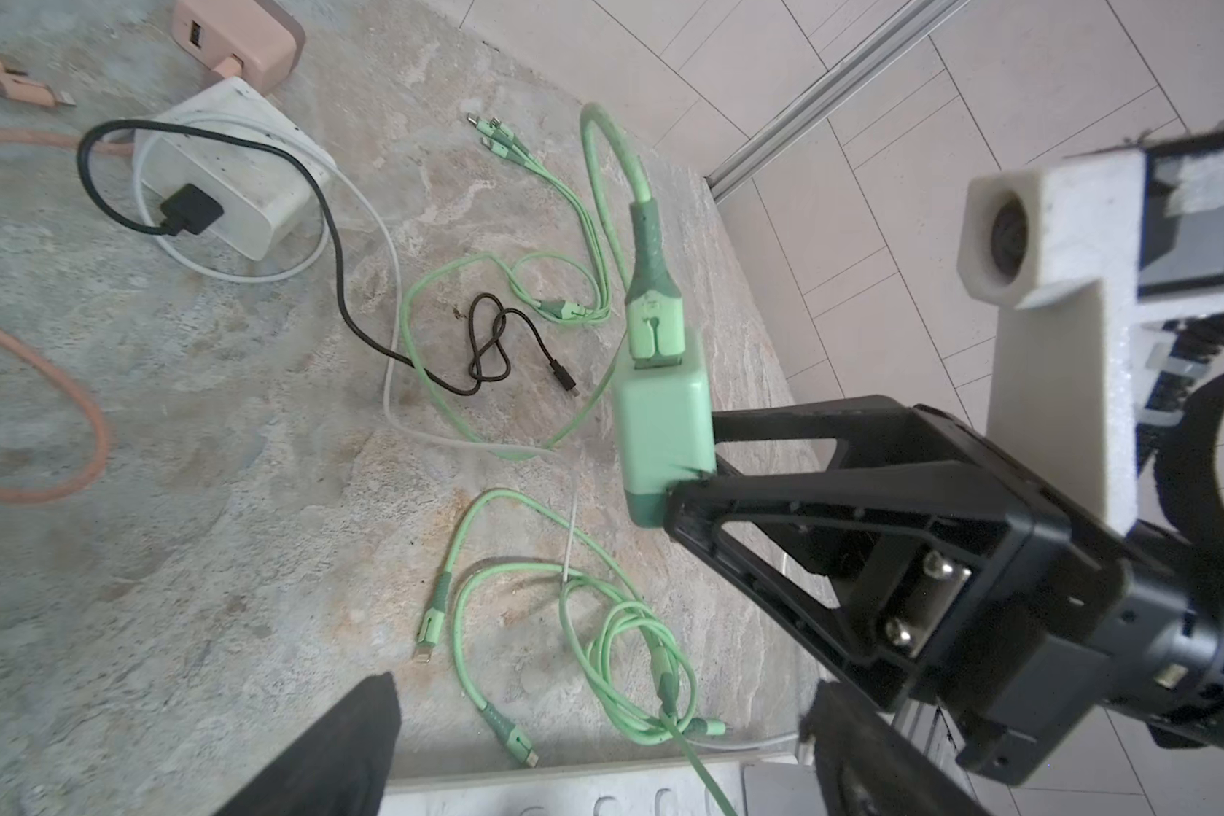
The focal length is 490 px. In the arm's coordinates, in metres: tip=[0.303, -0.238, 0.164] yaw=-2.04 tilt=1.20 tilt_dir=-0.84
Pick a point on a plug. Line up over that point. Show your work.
Plug: pixel (188, 210)
Where the gripper would land: (322, 738)
Offset right in the image ≈ -0.112 m
Offset up in the image ≈ 0.174 m
Image right, in the arm's axes = (cos(yaw), sin(yaw)) = (cos(-2.04), sin(-2.04)) = (-0.452, -0.892)
Image up, in the arm's axes = (-sin(yaw), cos(yaw)) = (0.892, -0.452)
Move = offset right × image right + offset up × image up = -0.112 × (-0.452, -0.892) + 0.174 × (0.892, -0.452) = (0.206, 0.021) m
Target = tip + move = (0.303, -0.238) + (0.206, 0.021) = (0.509, -0.217) m
Length of the move = √(0.206² + 0.021²) = 0.207 m
Lined up already (within 0.02 m)? 0.207 ≥ 0.02, so no
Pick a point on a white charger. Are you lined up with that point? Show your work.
White charger: pixel (256, 185)
Where the gripper would land: (322, 738)
Offset right in the image ≈ -0.095 m
Offset up in the image ≈ 0.193 m
Image right, in the arm's axes = (cos(yaw), sin(yaw)) = (cos(-2.04), sin(-2.04)) = (-0.452, -0.892)
Image up, in the arm's axes = (-sin(yaw), cos(yaw)) = (0.892, -0.452)
Move = offset right × image right + offset up × image up = -0.095 × (-0.452, -0.892) + 0.193 × (0.892, -0.452) = (0.215, -0.002) m
Target = tip + move = (0.303, -0.238) + (0.215, -0.002) = (0.518, -0.240) m
Length of the move = √(0.215² + (-0.002)²) = 0.215 m
Lined up (within 0.02 m)? 0.215 ≥ 0.02, so no
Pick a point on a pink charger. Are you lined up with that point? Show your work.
Pink charger: pixel (232, 28)
Where the gripper would land: (322, 738)
Offset right in the image ≈ -0.134 m
Offset up in the image ≈ 0.278 m
Image right, in the arm's axes = (cos(yaw), sin(yaw)) = (cos(-2.04), sin(-2.04)) = (-0.452, -0.892)
Image up, in the arm's axes = (-sin(yaw), cos(yaw)) = (0.892, -0.452)
Move = offset right × image right + offset up × image up = -0.134 × (-0.452, -0.892) + 0.278 × (0.892, -0.452) = (0.309, -0.006) m
Target = tip + move = (0.303, -0.238) + (0.309, -0.006) = (0.612, -0.244) m
Length of the move = √(0.309² + (-0.006)²) = 0.309 m
Lined up (within 0.02 m)? 0.309 ≥ 0.02, so no
